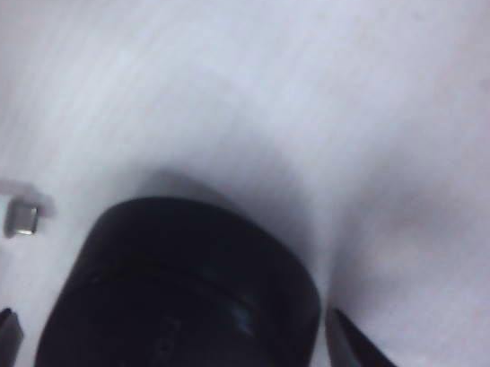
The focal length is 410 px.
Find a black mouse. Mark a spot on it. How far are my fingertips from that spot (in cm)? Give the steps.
Where the fingertips would meet: at (170, 316), depth ~ 9.5 cm
Black mouse: at (180, 290), depth ~ 7.9 cm
Ahead = object depth - fingertip depth = 7.9 - 9.5 = -1.6 cm
Right of the fingertips ~ 0.4 cm
Down from the fingertips ~ -1.1 cm
Total distance = sqrt(ahead**2 + right**2 + down**2) = sqrt((-1.6)**2 + 0.4**2 + (-1.1)**2) = 2.0 cm
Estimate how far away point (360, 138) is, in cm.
9.3
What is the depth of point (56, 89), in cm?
10.7
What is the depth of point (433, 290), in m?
0.097
